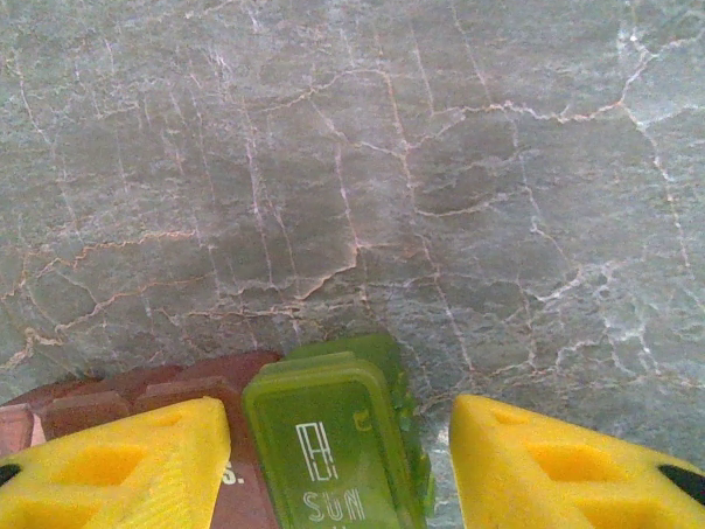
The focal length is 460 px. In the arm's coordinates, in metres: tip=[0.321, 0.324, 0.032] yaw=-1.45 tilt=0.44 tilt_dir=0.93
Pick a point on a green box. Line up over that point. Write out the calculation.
Green box: at (326, 460)
Going straight down, the gripper lands at: (338, 416)
Gap right in the image ≈ 0.002 m
Gap up in the image ≈ -0.003 m
Image right, in the arm's axes = (cos(yaw), sin(yaw)) = (cos(-1.45), sin(-1.45)) = (0.121, -0.993)
Image up, in the arm's axes = (-sin(yaw), cos(yaw)) = (0.993, 0.121)
Move = gap right * image right + gap up * image up = 0.002 * (0.121, -0.993) + (-0.003) * (0.993, 0.121) = (-0.003, -0.002) m
Target = tip + move = (0.321, 0.324) + (-0.003, -0.002) = (0.318, 0.322) m
Distance to move = sqrt((-0.003)^2 + (-0.002)^2) = 0.004 m
Already lined up (within 0.02 m)? 0.004 < 0.02, so yes
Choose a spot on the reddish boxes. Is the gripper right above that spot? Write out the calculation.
Reddish boxes: at (134, 395)
Going straight down, the gripper lands at: (338, 416)
Gap right in the image ≈ -0.045 m
Gap up in the image ≈ 0.000 m
Image right, in the arm's axes = (cos(yaw), sin(yaw)) = (cos(-1.45), sin(-1.45)) = (0.121, -0.993)
Image up, in the arm's axes = (-sin(yaw), cos(yaw)) = (0.993, 0.121)
Move = gap right * image right + gap up * image up = -0.045 * (0.121, -0.993) + 0.000 * (0.993, 0.121) = (-0.005, 0.045) m
Target = tip + move = (0.321, 0.324) + (-0.005, 0.045) = (0.316, 0.369) m
Distance to move = sqrt((-0.005)^2 + 0.045^2) = 0.045 m
Lined up (within 0.02 m)? 0.045 >= 0.02, so no
